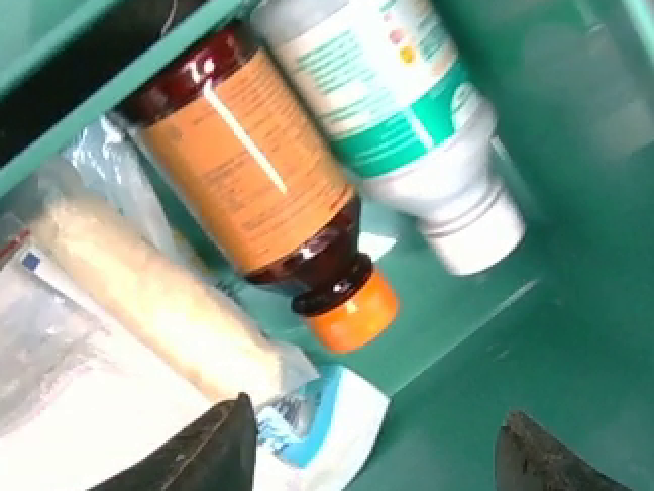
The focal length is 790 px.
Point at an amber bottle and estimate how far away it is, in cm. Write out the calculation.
Position in the image: (227, 130)
Edges: (217, 241), (330, 157)
Apparent span = √((330 - 217)² + (241 - 157)²) = 141 px
True span ≈ 3.9 cm
Depth = focal length × true span / apparent span = 790 × 3.9 / 141 = 21.9 cm
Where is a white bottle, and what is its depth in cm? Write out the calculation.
Position in the image: (352, 29)
Edges: (338, 153), (465, 71)
Apparent span = √((465 - 338)² + (153 - 71)²) = 151 px
True span ≈ 4.2 cm
Depth = focal length × true span / apparent span = 790 × 4.2 / 151 = 22.0 cm
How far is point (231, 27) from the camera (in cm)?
20.6
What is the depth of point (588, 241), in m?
0.251
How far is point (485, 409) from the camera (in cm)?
26.5
